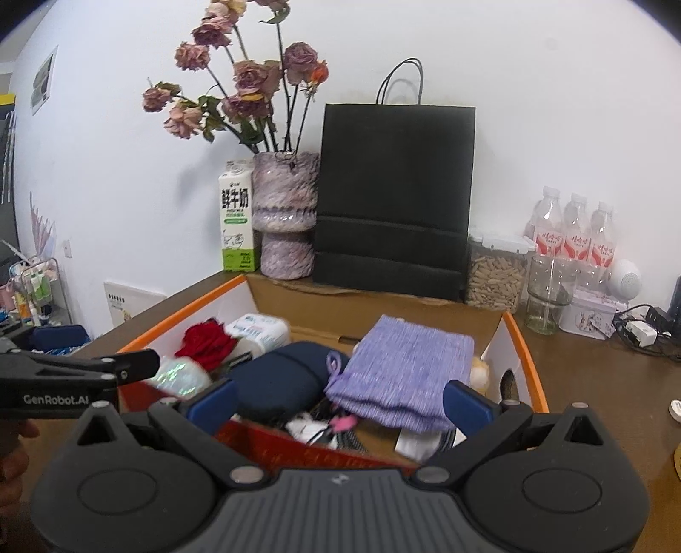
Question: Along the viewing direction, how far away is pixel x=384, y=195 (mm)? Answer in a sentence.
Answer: Measured from the camera, pixel x=384, y=195 is 480 millimetres away.

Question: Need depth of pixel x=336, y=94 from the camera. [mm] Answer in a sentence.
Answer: The camera sees pixel x=336, y=94 at a depth of 527 millimetres.

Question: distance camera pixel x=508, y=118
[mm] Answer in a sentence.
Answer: The distance from the camera to pixel x=508, y=118 is 444 millimetres.

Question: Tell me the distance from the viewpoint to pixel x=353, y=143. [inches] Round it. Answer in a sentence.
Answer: The estimated depth of pixel x=353, y=143 from the camera is 18 inches.

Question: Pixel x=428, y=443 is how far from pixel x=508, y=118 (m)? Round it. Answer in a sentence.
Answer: The distance from pixel x=508, y=118 to pixel x=428, y=443 is 0.56 metres.

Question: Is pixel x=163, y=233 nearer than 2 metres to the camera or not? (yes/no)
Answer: yes

